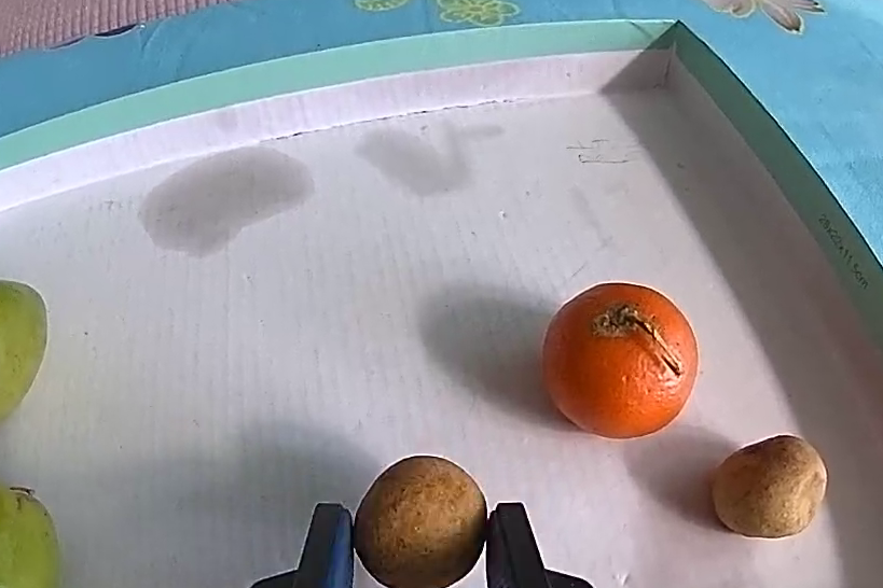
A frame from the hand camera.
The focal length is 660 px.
- what depth is the small orange at (621, 349) at
A. 130 mm B. 248 mm
- A
- Would you mind estimating how wide the small orange at (621, 349) is?
A. 34 mm B. 65 mm C. 18 mm
- A
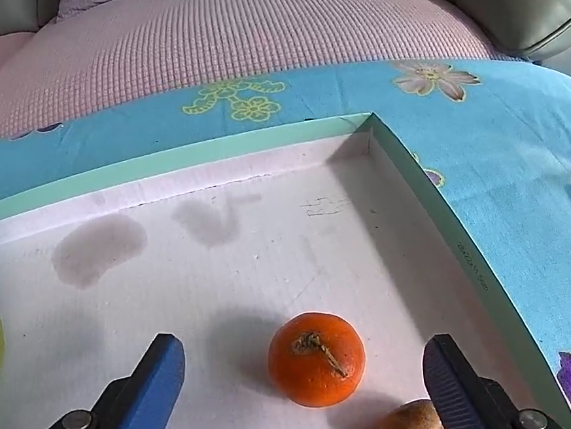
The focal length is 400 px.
- what depth is the flowered blue cloth at (544, 177) at
A. 225 mm B. 577 mm C. 141 mm D. 361 mm
- A
- Would you mind estimating how wide the orange at (315, 359) is?
A. 33 mm B. 55 mm
- A
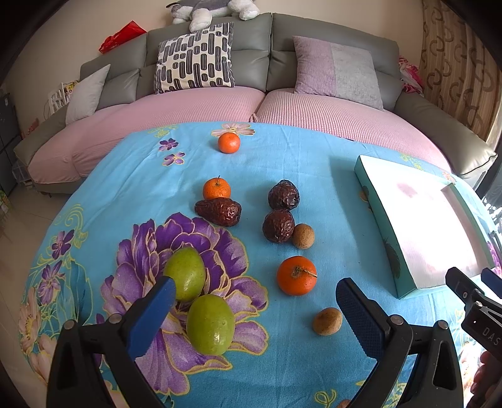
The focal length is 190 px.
- what depth is the orange at (297, 274) at
A. 147 mm B. 294 mm
- A
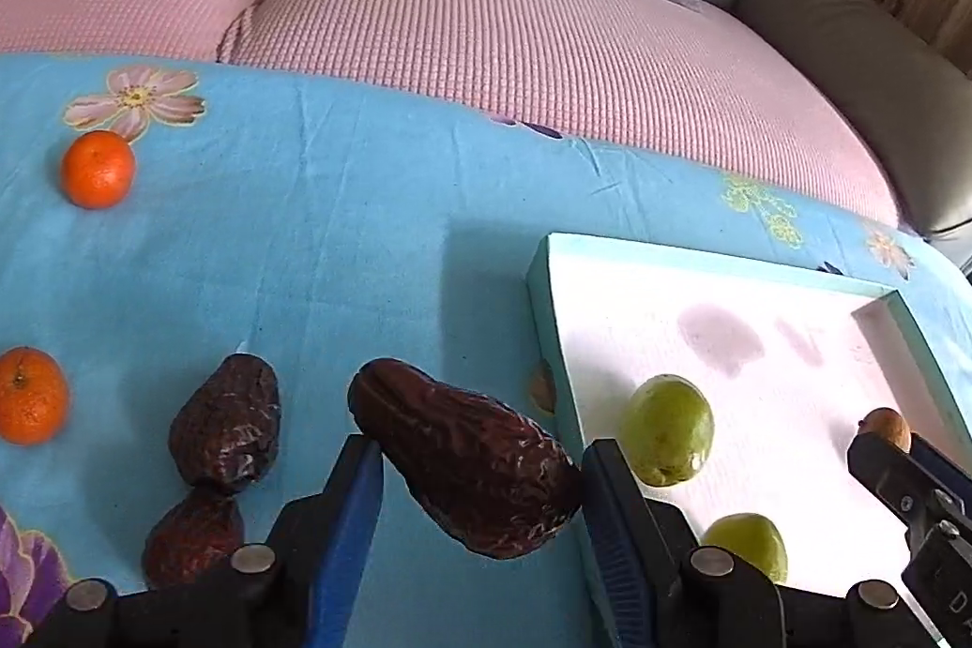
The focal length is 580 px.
- what depth is the tray at (791, 351) at
A. 296 mm B. 494 mm C. 824 mm
- A
